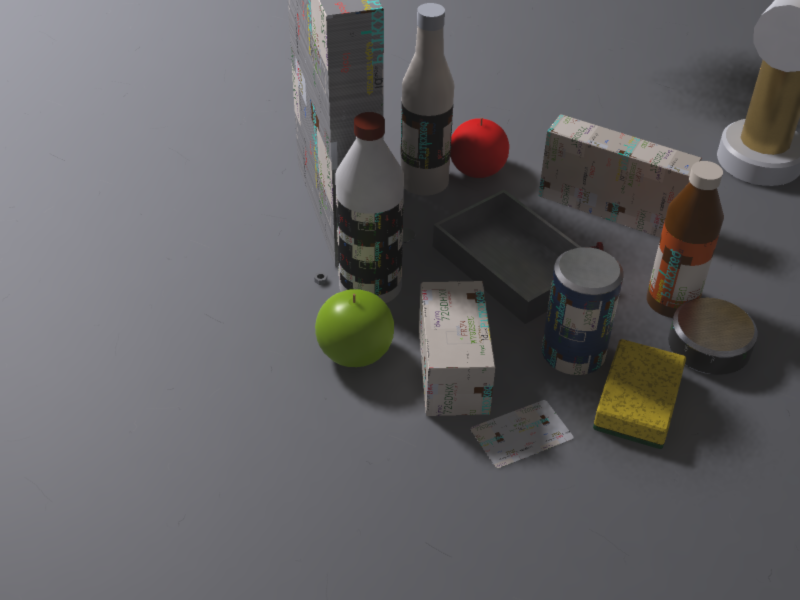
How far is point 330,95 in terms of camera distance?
1.029 metres

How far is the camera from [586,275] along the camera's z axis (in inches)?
39.50

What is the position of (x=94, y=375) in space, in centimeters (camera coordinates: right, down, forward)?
(-30.8, 7.6, 106.6)

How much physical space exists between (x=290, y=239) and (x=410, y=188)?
0.166 m

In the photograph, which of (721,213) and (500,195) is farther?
(500,195)

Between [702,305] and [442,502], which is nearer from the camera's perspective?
[442,502]

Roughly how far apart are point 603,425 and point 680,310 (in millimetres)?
166

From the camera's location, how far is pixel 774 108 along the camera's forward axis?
125.1cm

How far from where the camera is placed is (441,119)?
121.1 cm

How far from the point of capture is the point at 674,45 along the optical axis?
5.064ft

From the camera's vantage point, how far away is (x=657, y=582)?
0.906 metres

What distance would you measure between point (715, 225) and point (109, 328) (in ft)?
2.071

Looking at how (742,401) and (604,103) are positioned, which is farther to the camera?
(604,103)

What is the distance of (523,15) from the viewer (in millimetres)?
1600

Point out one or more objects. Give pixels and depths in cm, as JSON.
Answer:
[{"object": "box", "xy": [333, 90], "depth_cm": 102.7}, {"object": "bottle", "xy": [370, 212], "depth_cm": 105.3}]

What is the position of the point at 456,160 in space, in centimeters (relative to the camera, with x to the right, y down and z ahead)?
(6.8, -16.9, 128.1)

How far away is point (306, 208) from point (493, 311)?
10.74 inches

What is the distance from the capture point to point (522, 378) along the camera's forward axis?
107.2 centimetres
